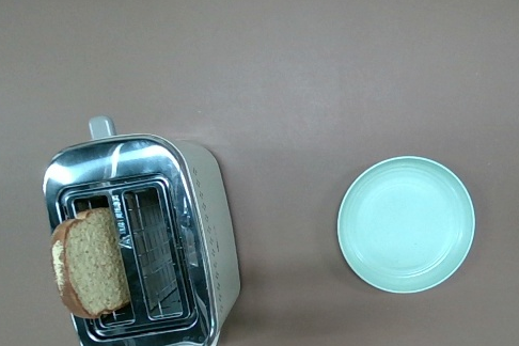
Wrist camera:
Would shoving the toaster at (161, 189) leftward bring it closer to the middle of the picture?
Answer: No.
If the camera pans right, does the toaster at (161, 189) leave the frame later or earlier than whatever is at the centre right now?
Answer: Earlier.
